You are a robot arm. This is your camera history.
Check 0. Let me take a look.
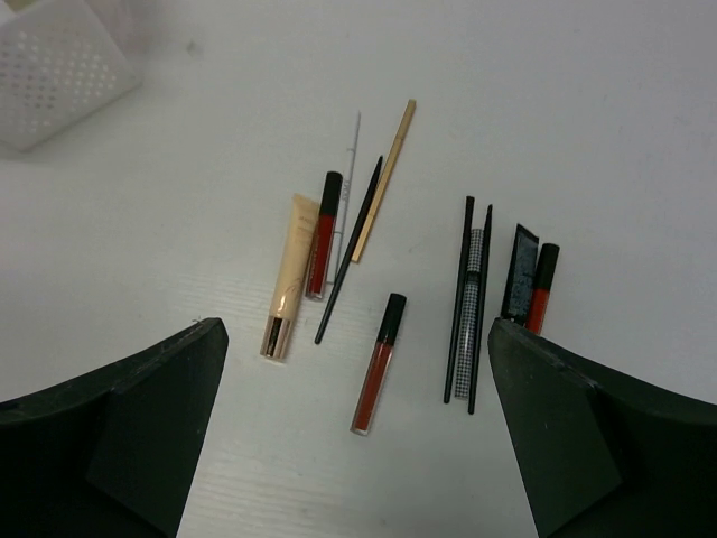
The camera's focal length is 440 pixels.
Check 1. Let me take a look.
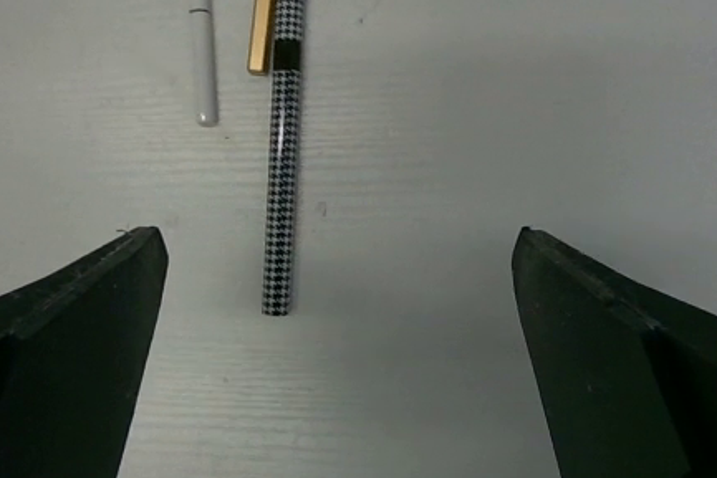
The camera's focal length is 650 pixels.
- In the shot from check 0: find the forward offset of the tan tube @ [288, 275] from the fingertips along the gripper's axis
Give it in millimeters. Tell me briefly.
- Approx. 127 millimetres.
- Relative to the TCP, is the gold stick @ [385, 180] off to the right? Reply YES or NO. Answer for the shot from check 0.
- YES
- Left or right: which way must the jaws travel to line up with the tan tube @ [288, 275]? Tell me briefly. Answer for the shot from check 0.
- Left, judging by the image.
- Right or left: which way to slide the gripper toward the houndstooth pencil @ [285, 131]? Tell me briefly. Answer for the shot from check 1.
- Left, I think.
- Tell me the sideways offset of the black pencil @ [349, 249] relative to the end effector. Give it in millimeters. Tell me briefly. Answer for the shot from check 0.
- Approximately 4 millimetres to the left.
